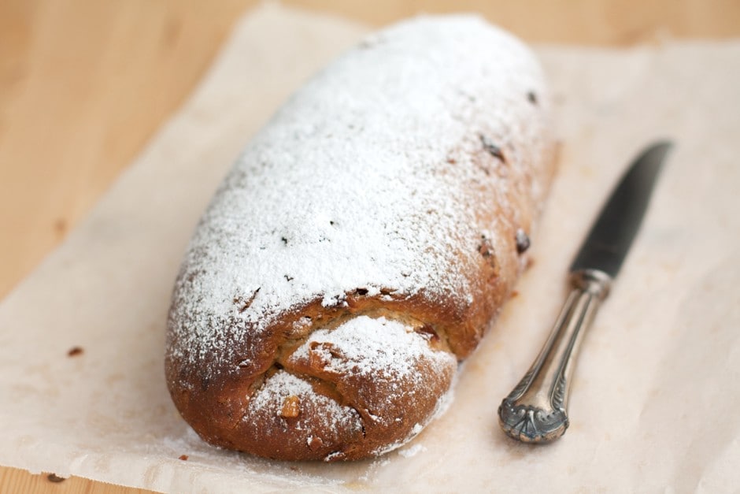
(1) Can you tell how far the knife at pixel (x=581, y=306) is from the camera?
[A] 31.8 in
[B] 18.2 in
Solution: [B]
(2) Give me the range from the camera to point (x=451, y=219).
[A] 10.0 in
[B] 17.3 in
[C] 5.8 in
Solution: [B]
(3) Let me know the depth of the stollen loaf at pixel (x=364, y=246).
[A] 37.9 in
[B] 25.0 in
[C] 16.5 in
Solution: [C]
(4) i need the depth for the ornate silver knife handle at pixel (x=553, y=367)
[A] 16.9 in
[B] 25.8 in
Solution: [A]
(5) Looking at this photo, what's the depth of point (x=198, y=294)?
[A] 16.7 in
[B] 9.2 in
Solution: [A]
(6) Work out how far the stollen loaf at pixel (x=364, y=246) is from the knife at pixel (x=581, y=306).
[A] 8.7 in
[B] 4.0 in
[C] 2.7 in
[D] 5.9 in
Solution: [B]
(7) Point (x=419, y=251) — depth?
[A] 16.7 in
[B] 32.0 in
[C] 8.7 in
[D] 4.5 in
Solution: [A]
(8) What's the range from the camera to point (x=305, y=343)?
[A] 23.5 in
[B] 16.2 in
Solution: [B]
